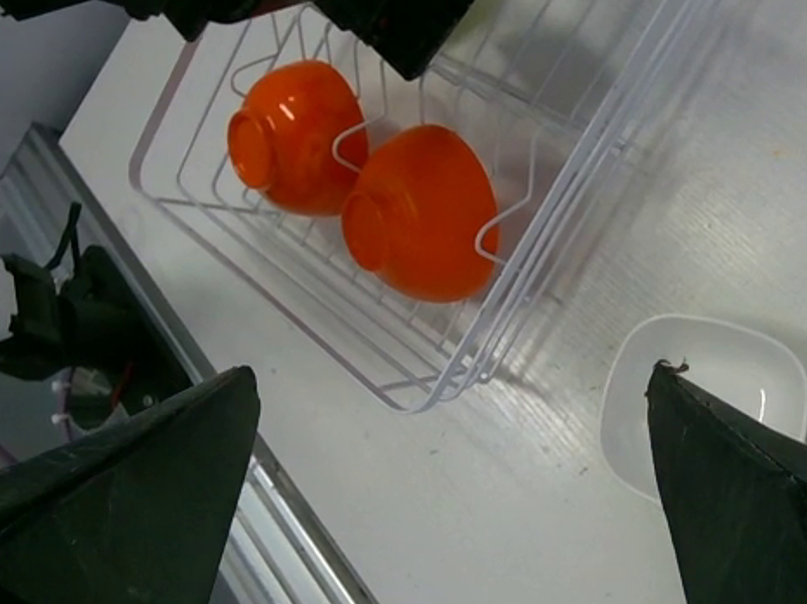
Q1. Could you estimate how far the bowl at (288, 122) is from the camera? A rough figure will do. Answer in a sentence.
A1. Looking through the camera, the bowl at (288, 122) is about 44 cm away.

Q2. How far apart sideways are the gripper tips and the dish rack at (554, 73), and in what direction? A rough figure will do. Answer in a sentence.
A2. The left-right offset of the dish rack with respect to the end effector is 6 cm right.

Q3. What is the forward (approach-axis) distance from the jaw tips to the dish rack? A rough figure will do. Answer in a sentence.
A3. The dish rack lies ahead of the gripper tips, along the gripper axis, by 34 cm.

Q4. Is the bowl at (288, 122) located at the right of the gripper, in this picture?
A4. No.

